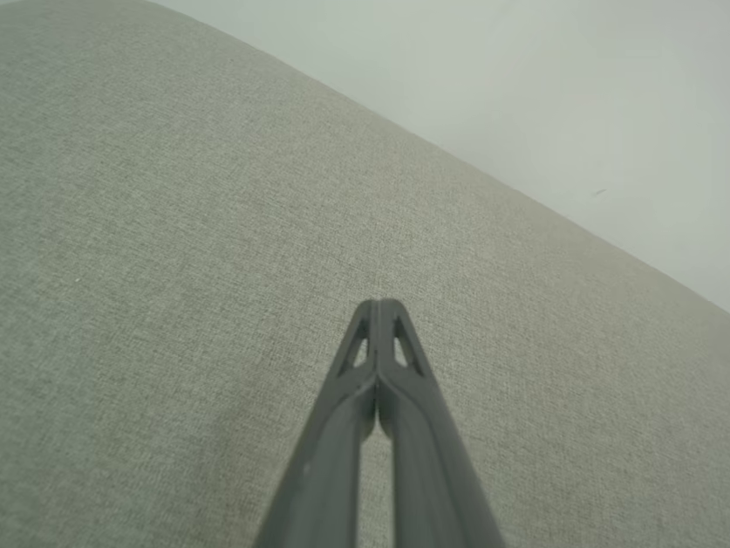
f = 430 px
<question>Along the viewing direction, how far away is the spot at x=3, y=291?</question>
<answer>6.1 inches.</answer>
<question>Compute the depth of the spot at x=255, y=466 in camera coordinates.</question>
<answer>Depth: 6.1 inches.</answer>
<question>Depth-wise, the spot at x=351, y=3 or the spot at x=570, y=428: which comes first?</question>
<answer>The spot at x=570, y=428 is closer.</answer>
<question>What depth does the camera see the spot at x=269, y=372 at?</question>
<answer>Around 7.0 inches.</answer>
<question>For this image, determine the depth of the spot at x=203, y=18.</question>
<answer>21.1 inches.</answer>
